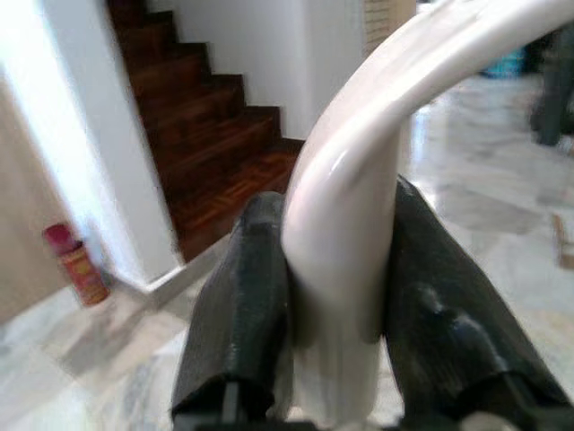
Query: Could you check if pixel (369, 243) is closer to the camera than 0.1 meters?
Result: Yes
Query: From where this photo was taken, how far away is pixel (64, 354)? Report lengths in m.
Result: About 1.064 meters
Query: What's the depth to pixel (107, 85)? Report lengths in m.
Result: About 0.909 meters
